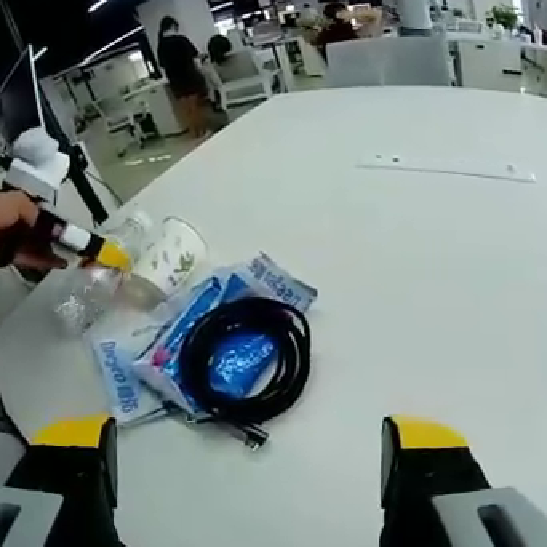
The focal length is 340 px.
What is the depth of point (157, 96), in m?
3.928
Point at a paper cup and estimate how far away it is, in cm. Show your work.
Position in the image: (165, 264)
Endpoints: (152, 288), (191, 228)
Apparent size = sqrt((191 - 152)^2 + (288 - 228)^2) = 72 px
Physical size ≈ 8.2 cm
Depth = focal length * physical size / apparent size = 340 * 8.2 / 72 = 38.7 cm
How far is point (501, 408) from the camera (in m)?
0.175
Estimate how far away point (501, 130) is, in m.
0.485
